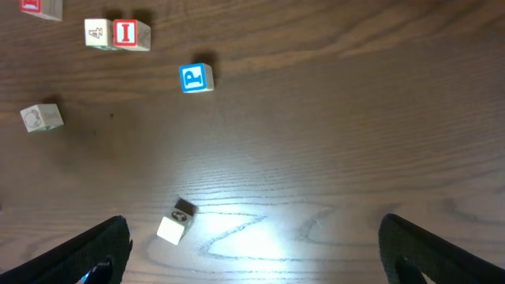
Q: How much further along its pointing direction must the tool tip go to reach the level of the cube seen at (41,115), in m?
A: 0.243m
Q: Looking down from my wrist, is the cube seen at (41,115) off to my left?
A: yes
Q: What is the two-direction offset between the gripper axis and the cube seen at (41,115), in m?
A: left 0.276m, then down 0.037m
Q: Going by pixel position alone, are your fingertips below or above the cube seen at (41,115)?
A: below
